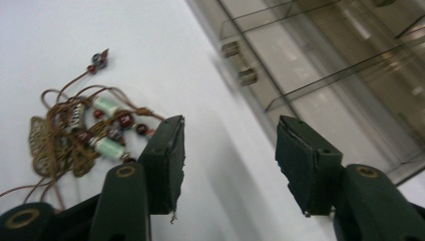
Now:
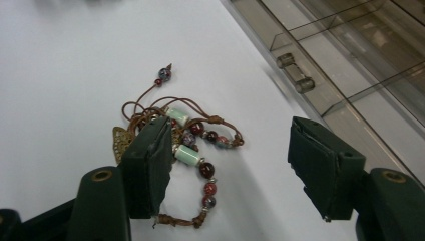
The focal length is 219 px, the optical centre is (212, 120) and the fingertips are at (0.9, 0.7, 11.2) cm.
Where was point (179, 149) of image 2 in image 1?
[101, 142]
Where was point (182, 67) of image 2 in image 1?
[122, 53]
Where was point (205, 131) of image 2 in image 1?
[135, 123]
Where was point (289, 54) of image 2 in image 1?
[234, 43]
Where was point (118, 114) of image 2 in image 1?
[38, 103]
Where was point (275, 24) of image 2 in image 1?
[220, 11]
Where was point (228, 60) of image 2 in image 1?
[173, 47]
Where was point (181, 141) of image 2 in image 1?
[107, 133]
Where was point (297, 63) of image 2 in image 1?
[243, 53]
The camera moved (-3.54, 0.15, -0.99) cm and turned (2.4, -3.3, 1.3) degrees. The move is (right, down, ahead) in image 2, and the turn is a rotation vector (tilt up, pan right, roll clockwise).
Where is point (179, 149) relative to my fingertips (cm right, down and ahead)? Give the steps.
Same point in image 1: (101, 142)
Lens distortion: small
Without the rotation = (101, 142) rotated by (-2.4, 3.3, -1.3) degrees = (117, 153)
Disparity in x = 117 − 179 = -62 px
Pixels from centre = 117 − 212 = -95 px
Depth = (focal length × move right − pixels from centre × move ahead) ÷ disparity = (219 × (-3.54) − (-95) × (-0.99)) ÷ (-62) = (-775.26 − 94.05) ÷ (-62) = -869.31 ÷ (-62) = 14.0 cm
Right of the camera = (x − centre x) × depth ÷ focal length = (179 − 212) × 14.0 ÷ 219 = -2.1 cm
Down from the camera = (y − centre y) × depth ÷ focal length = (149 − 120) × 14.0 ÷ 219 = 1.9 cm
From the fingertips = (right, down, depth) − fingertips = (-2.1, 1.9, 14.0) − (0.9, 0.7, 11.2) = (-3.0, 1.2, 2.8) cm
Between the fingers? no
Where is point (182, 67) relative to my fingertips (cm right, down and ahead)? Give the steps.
Same point in image 1: (122, 53)
Lens distortion: small
Without the rotation = (122, 53) rotated by (-2.4, 3.3, -1.3) degrees = (136, 66)
Disparity in x = 136 − 182 = -46 px
Pixels from centre = 136 − 212 = -76 px
Depth = (focal length × move right − pixels from centre × move ahead) ÷ disparity = (219 × (-3.54) − (-76) × (-0.99)) ÷ (-46) = (-775.26 − 75.24) ÷ (-46) = -850.5 ÷ (-46) = 18.5 cm
Right of the camera = (x − centre x) × depth ÷ focal length = (182 − 212) × 18.5 ÷ 219 = -2.5 cm
Down from the camera = (y − centre y) × depth ÷ focal length = (67 − 120) × 18.5 ÷ 219 = -4.5 cm
From the fingertips = (right, down, depth) − fingertips = (-2.5, -4.5, 18.5) − (0.9, 0.7, 11.2) = (-3.4, -5.2, 7.3) cm
Between the fingers? no
